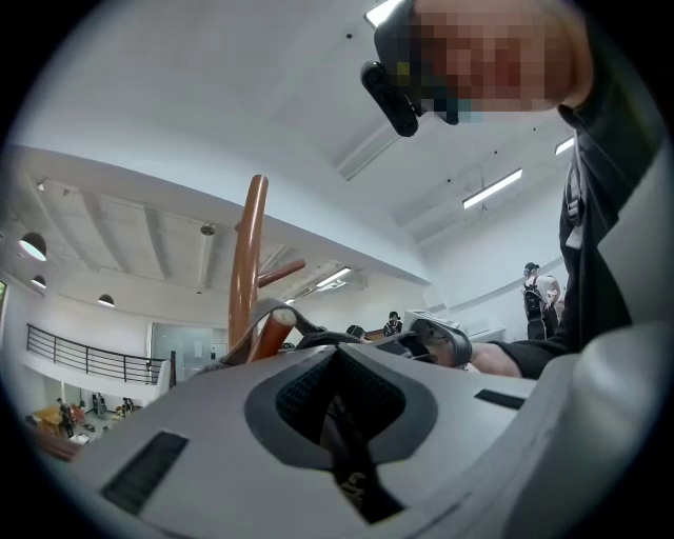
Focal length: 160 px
Point (x=303, y=272) — depth in centimetres? Use a full sentence. Answer: Judging by eye, point (x=303, y=272) is 447 centimeters from the camera.
How far off is point (x=297, y=287) from whoever took this picture in centimetres? Use a full sentence. Answer: Seen from the camera, point (x=297, y=287) lies at a depth of 474 centimeters.
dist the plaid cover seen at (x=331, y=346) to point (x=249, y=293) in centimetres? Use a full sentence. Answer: I don't see the plaid cover anywhere in the frame.
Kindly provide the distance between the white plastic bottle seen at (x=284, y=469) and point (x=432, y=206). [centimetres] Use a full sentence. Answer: I'd need a view that shows the white plastic bottle, and this one doesn't.
Where in the image can you see a peg? Answer: (x=272, y=340)
